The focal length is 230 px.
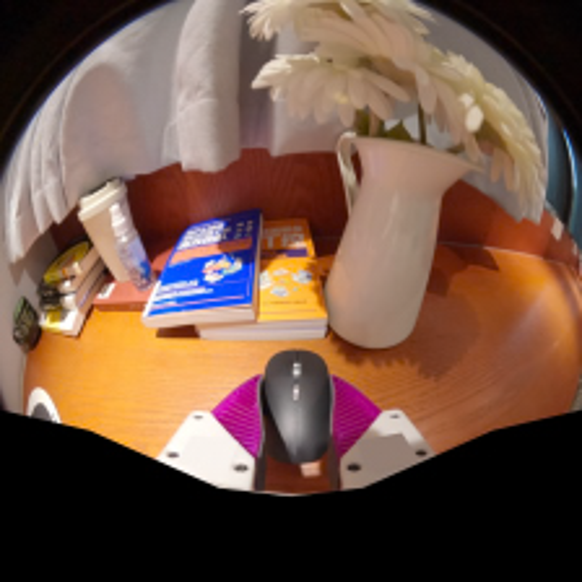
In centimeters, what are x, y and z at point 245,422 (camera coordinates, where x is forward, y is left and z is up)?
(9.4, 2.2, -6.3)

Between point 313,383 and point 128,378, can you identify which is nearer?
point 313,383

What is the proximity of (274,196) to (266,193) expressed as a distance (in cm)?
1.4

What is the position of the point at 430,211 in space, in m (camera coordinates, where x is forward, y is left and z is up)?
(0.151, -0.112, 0.064)

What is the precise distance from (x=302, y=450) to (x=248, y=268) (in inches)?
8.01

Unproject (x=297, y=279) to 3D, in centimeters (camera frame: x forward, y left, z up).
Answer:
(27.9, -0.7, 1.3)

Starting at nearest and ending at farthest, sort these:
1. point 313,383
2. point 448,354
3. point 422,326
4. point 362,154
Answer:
point 313,383, point 362,154, point 448,354, point 422,326

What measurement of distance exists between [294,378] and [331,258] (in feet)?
0.899

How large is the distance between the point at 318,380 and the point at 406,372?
0.159 meters

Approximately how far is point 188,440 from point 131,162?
0.344 m

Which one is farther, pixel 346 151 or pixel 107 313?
pixel 107 313

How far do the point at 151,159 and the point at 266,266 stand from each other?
0.780 ft

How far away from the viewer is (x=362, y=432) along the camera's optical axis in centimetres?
8.3

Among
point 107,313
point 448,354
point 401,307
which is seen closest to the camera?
point 401,307

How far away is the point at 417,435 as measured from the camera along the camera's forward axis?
0.070 metres

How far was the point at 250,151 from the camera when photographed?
0.296 m

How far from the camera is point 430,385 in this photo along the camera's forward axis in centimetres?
20.8

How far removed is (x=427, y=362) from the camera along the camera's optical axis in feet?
0.756

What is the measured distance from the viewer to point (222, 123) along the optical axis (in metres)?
0.149

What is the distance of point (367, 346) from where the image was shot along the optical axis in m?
0.243

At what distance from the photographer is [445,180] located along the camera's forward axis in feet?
0.390

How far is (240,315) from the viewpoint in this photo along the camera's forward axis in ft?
0.748

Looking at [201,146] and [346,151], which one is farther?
[346,151]
